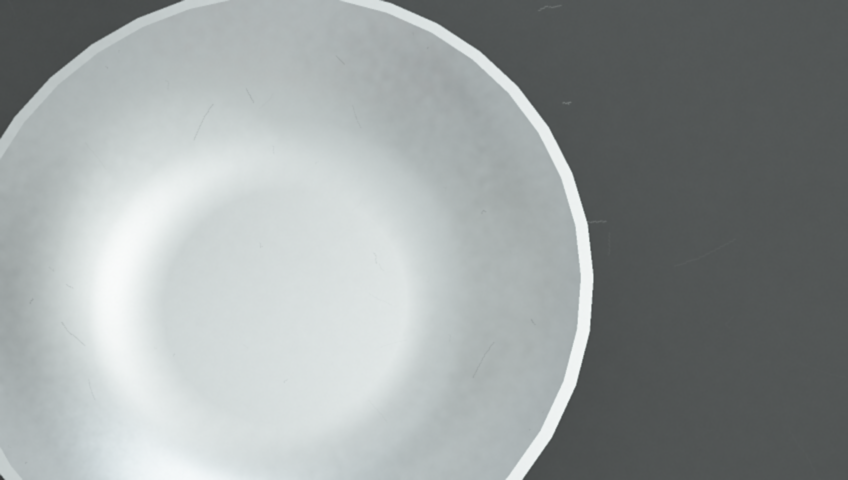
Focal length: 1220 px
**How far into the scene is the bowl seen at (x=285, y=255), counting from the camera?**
About 34.2 centimeters.

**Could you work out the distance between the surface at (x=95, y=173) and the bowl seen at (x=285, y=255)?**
About 5.7 centimeters.

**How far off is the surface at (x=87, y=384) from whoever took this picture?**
About 32.4 centimeters.

